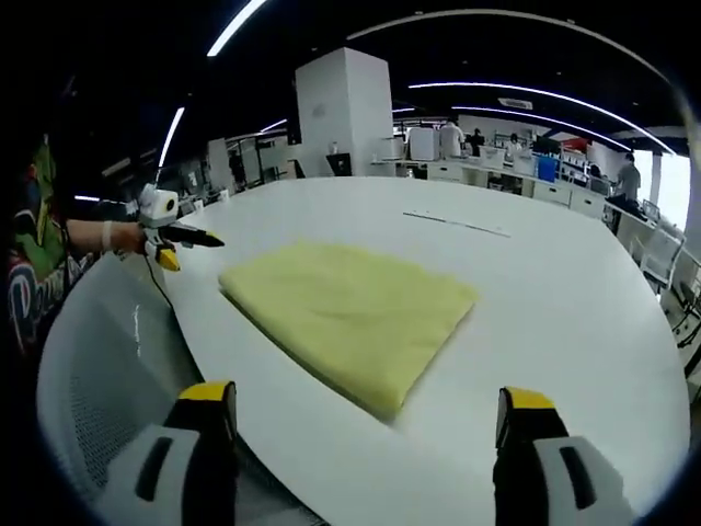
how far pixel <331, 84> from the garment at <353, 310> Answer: 10.6 feet.
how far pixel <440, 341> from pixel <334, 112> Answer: 10.3 feet.
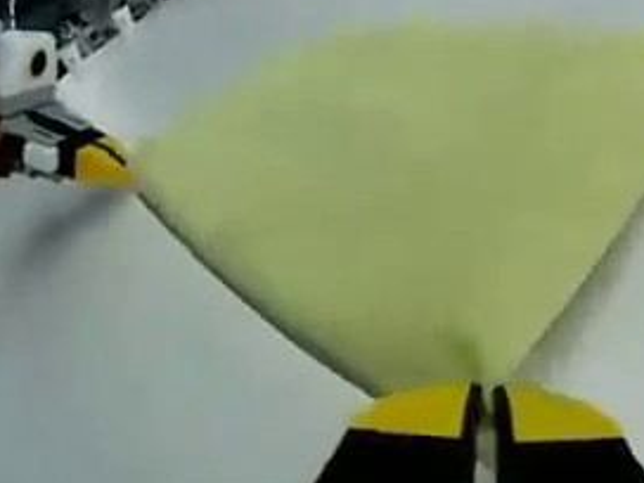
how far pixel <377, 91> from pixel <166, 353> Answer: 0.6 feet.
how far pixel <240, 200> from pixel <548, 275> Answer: 0.6 feet.
